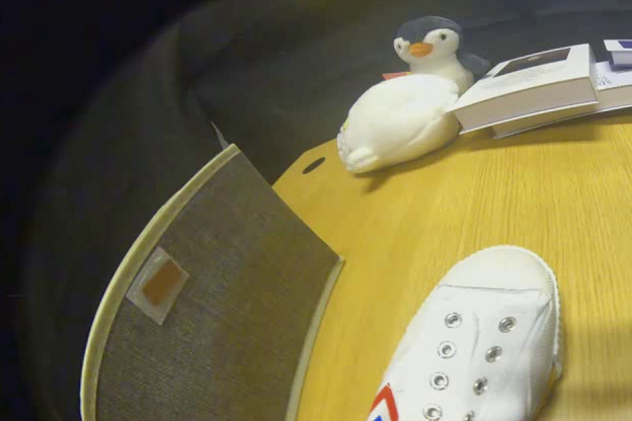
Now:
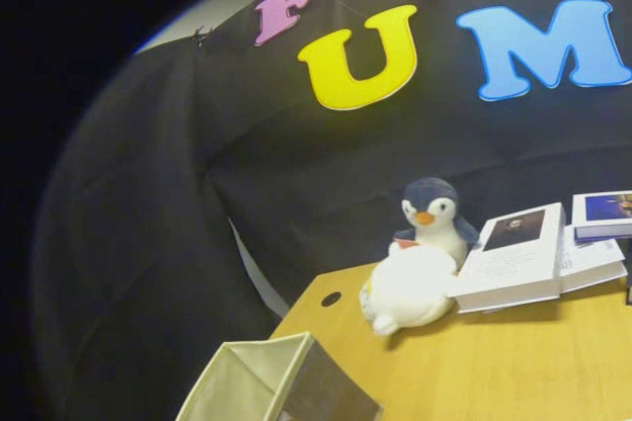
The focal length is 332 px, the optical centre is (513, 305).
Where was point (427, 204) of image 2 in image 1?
[424, 35]
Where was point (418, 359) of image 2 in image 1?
[402, 195]
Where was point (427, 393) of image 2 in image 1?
[411, 231]
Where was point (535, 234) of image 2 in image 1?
[560, 59]
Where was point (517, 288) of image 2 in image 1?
[538, 93]
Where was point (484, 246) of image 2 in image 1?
[496, 74]
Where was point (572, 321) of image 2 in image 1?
[616, 142]
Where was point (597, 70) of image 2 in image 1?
out of view
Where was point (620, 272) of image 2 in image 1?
out of view
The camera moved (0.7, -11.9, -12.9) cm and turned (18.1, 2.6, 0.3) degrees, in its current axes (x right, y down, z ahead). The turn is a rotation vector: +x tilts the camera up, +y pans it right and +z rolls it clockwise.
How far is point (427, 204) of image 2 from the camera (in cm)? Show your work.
Same point in image 1: (424, 35)
Lens distortion: too large to triangulate
Depth by eye ≈ 53.0 cm
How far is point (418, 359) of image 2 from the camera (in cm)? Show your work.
Same point in image 1: (402, 195)
Lens distortion: too large to triangulate
Depth by eye ≈ 47.7 cm
